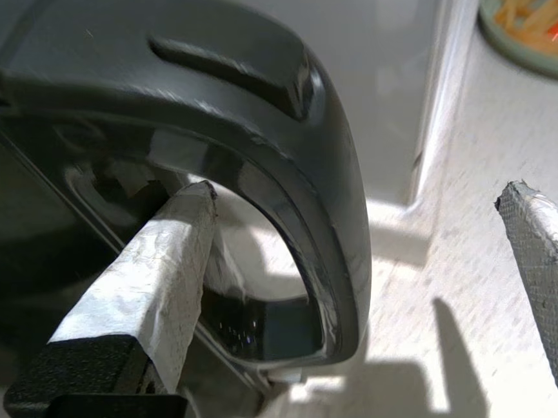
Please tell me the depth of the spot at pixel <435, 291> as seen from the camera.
Approximately 0.266 m

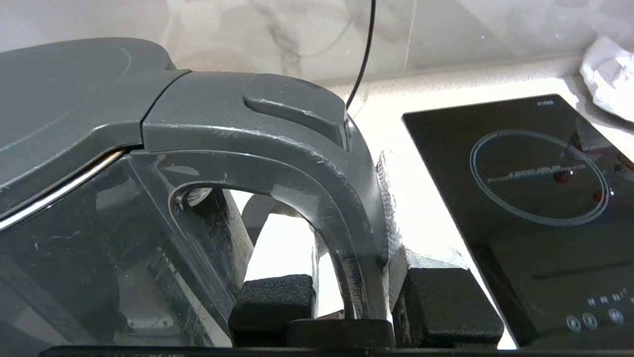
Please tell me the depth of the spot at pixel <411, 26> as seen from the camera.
Approximately 0.543 m

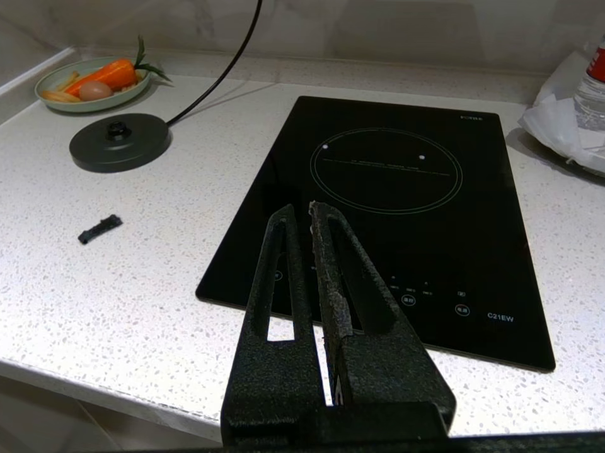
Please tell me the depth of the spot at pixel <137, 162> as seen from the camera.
Approximately 0.539 m

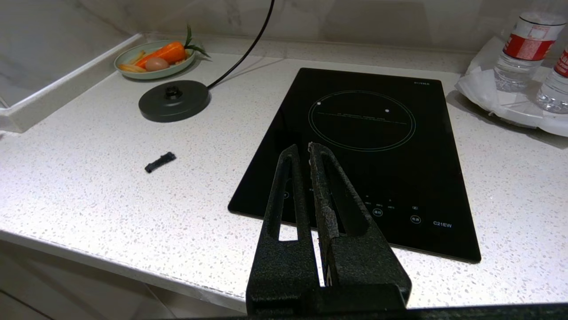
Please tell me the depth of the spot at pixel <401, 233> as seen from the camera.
Approximately 0.348 m

